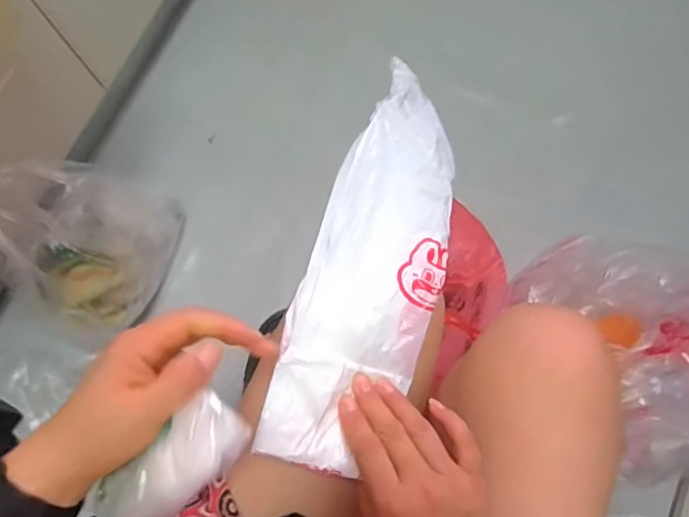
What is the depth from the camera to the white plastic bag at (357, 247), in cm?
46.5
